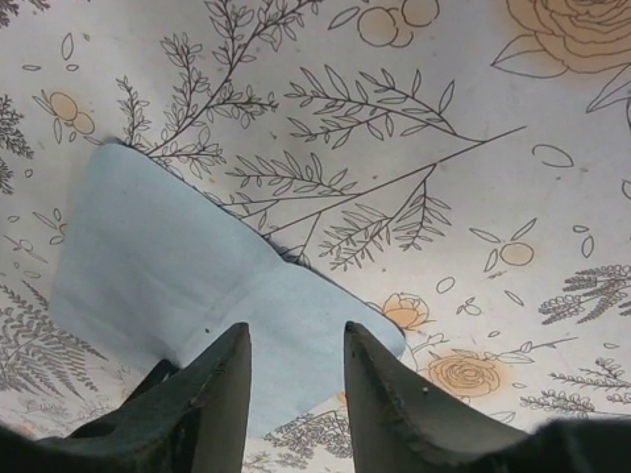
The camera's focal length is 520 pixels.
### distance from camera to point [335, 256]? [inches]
7.0

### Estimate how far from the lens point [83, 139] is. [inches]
6.8

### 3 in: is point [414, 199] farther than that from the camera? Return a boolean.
True

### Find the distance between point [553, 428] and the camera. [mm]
36

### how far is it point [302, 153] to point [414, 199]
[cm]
3.6

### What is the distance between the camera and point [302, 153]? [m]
0.154

